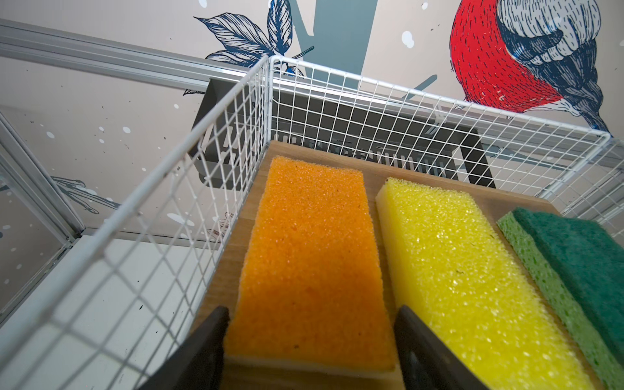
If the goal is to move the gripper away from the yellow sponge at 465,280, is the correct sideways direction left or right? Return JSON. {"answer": "left"}
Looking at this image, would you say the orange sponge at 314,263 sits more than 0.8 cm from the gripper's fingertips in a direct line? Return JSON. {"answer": true}
